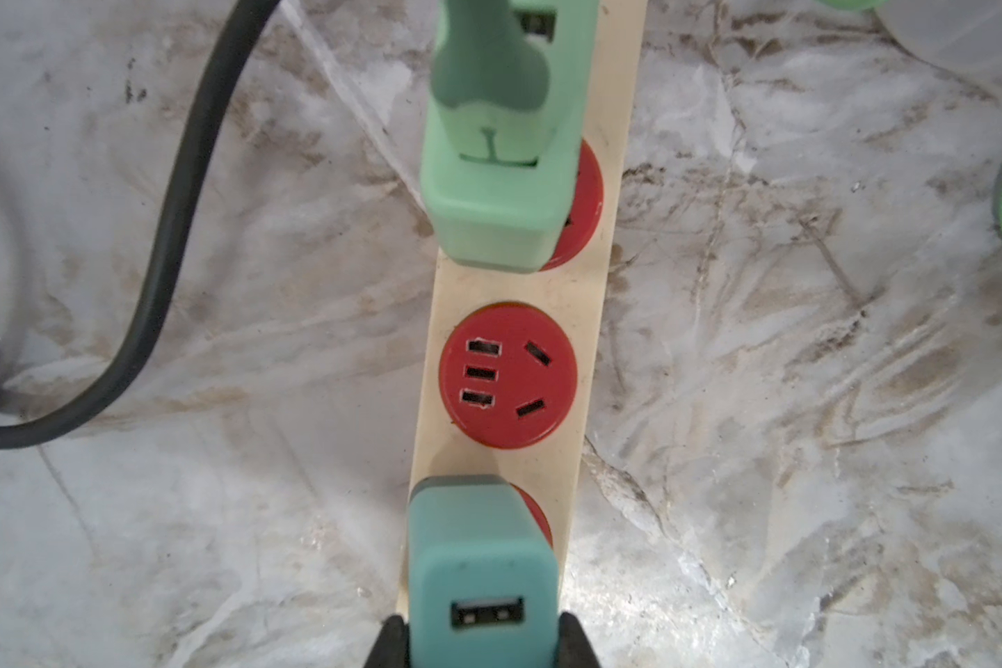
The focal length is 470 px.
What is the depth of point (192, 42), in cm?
13.9
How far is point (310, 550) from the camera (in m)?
0.150
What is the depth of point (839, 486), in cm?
14.4
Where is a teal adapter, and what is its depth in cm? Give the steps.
Location: (480, 553)
Edges: (409, 625), (557, 625)
Apparent size = 557 − 409 = 148 px
Physical size ≈ 2.4 cm
Distance from the camera = focal length × physical size ÷ apparent size = 470 × 2.4 ÷ 148 = 7.6 cm
